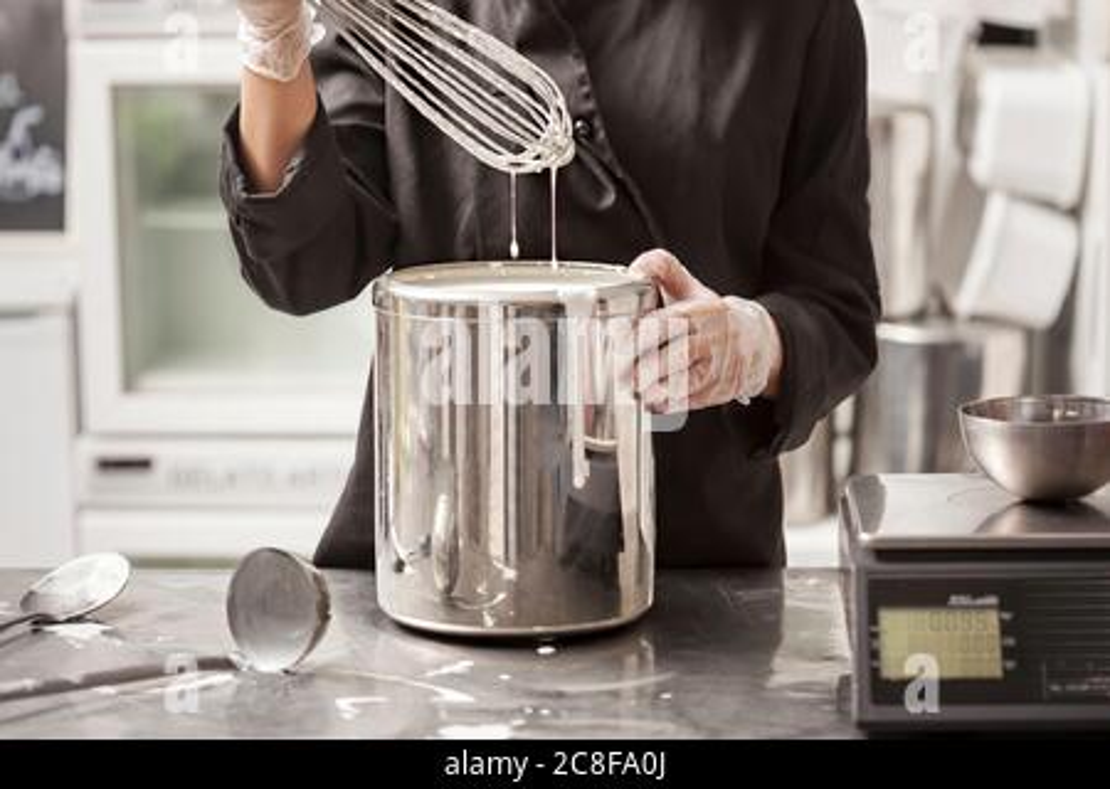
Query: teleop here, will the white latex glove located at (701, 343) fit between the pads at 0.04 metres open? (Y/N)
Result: N
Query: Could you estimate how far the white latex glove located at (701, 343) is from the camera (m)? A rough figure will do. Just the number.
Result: 2.0
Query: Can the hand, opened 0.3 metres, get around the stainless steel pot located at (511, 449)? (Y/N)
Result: Y
